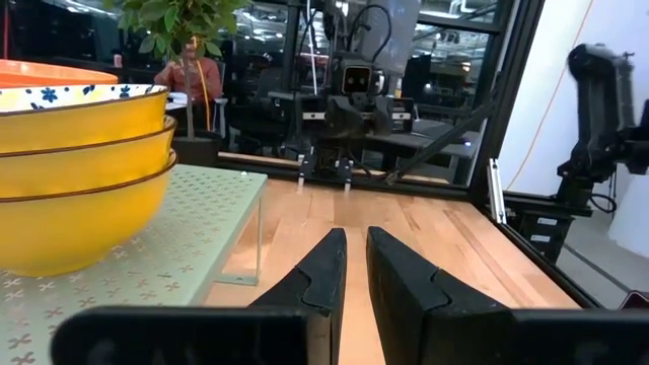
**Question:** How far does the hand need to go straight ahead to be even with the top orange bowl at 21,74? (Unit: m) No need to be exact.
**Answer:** 0.15 meters

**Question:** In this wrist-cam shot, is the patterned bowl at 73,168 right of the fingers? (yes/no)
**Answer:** no

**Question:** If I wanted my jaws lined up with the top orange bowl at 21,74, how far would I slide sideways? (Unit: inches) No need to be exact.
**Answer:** 9 inches left

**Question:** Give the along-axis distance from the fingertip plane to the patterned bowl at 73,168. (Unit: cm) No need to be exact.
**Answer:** 3 centimeters

